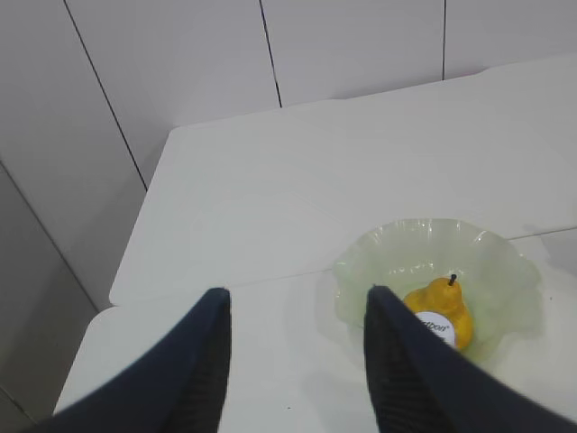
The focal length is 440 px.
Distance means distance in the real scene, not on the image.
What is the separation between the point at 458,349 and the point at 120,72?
0.934 m

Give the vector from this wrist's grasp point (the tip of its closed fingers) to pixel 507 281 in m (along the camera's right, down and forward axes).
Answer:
(0.244, 0.058, 0.385)

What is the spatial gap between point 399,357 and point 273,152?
0.846 meters

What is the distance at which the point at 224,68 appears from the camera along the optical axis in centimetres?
105.1

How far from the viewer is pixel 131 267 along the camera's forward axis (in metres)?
0.690

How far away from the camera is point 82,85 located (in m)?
1.051

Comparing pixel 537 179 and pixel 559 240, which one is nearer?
pixel 559 240

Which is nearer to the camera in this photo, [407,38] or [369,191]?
[369,191]

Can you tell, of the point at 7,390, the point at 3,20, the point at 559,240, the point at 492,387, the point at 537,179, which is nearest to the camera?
the point at 492,387

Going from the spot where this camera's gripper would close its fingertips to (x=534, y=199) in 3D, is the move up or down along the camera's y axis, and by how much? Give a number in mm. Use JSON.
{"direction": "up", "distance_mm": 35}

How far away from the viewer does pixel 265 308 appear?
0.574 metres

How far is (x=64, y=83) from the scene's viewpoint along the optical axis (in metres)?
1.045

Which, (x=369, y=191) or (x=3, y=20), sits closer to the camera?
(x=369, y=191)

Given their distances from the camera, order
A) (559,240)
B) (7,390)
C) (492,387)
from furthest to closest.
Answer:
(7,390) > (559,240) > (492,387)

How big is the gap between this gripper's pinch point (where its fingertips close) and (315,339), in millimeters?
420

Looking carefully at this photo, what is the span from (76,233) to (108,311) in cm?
76.9

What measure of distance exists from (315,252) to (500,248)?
24.3 cm

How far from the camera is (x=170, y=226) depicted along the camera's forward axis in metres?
0.762

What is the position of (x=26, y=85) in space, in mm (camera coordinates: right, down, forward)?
(-611, -272, 1041)

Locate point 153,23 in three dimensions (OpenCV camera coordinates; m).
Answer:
(-0.299, -0.393, 0.985)

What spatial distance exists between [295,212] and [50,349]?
90.5cm

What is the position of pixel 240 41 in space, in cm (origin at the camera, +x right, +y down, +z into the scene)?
(-11.2, -36.9, 101.9)

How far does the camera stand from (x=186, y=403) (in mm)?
75

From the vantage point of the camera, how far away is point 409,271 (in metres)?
0.568

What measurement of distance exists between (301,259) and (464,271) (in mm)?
217

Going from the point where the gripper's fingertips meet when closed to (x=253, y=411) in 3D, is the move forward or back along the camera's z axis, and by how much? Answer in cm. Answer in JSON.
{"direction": "forward", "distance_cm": 33.9}

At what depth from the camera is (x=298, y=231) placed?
0.693 meters
